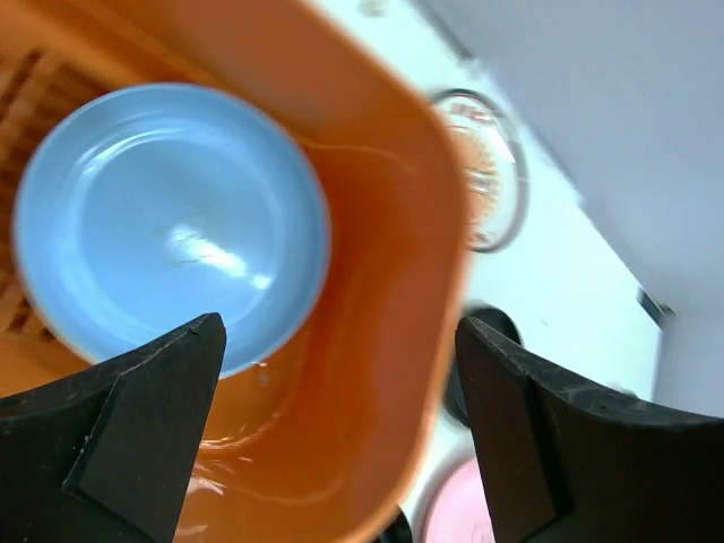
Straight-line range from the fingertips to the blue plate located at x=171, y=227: 218mm.
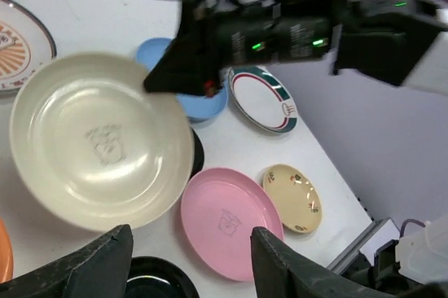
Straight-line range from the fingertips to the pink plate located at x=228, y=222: 401mm.
